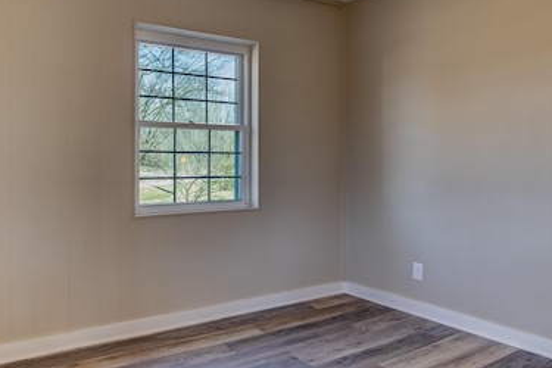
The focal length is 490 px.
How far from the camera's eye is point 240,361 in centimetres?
287

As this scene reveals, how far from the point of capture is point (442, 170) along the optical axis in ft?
11.7

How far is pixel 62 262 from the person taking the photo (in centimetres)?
295

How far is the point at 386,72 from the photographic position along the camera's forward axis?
392 centimetres

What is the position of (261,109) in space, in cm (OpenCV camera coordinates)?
(-12, -57, 377)

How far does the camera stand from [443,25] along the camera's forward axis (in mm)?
3518

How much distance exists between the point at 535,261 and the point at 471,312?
58cm

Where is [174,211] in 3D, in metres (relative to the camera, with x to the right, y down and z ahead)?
(-0.71, 0.19, 3.42)

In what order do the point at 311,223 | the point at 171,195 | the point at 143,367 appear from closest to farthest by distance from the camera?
the point at 143,367, the point at 171,195, the point at 311,223

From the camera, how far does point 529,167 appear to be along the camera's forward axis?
3.09 metres

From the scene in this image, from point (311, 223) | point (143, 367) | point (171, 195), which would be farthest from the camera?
point (311, 223)

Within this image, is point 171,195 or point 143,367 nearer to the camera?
point 143,367

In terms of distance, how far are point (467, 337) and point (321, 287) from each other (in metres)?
1.25

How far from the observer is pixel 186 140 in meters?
3.50

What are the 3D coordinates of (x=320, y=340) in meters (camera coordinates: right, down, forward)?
(0.28, 1.01, 3.21)

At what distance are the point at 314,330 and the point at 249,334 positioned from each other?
1.47ft

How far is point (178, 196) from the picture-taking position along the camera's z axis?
3510 millimetres

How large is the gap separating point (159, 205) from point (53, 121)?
902mm

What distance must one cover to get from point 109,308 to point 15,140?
119cm

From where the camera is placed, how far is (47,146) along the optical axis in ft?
9.42

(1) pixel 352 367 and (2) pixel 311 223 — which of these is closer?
(1) pixel 352 367

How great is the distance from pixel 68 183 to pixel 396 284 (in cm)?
253

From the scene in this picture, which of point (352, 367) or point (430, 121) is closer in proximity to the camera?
point (352, 367)
